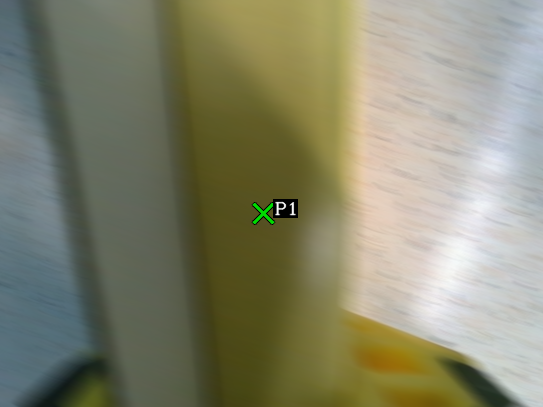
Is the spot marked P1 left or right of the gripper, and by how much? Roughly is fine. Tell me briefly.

Looks like 2 mm left.

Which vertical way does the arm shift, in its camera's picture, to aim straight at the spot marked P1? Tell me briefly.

Head up to aim at the spot marked P1.

